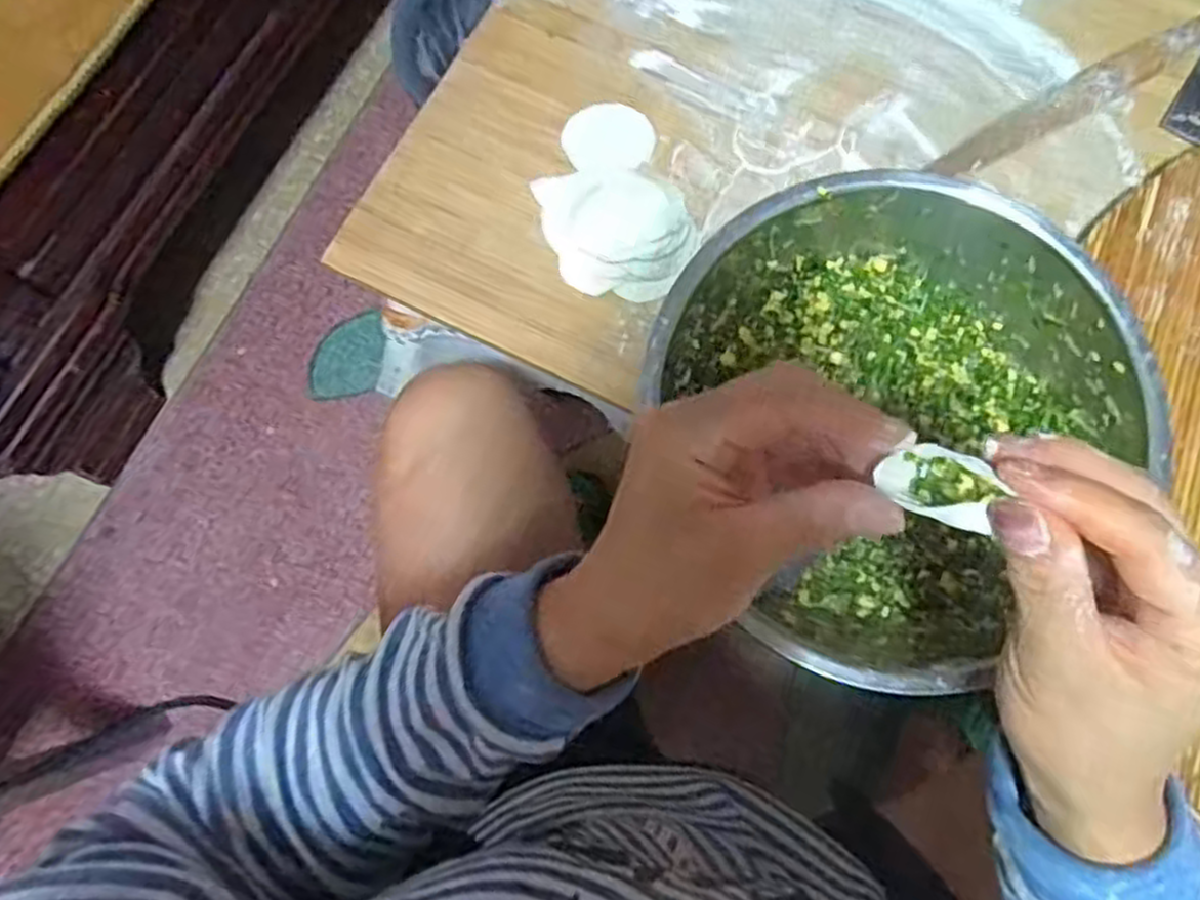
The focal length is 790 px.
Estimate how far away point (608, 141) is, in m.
0.521
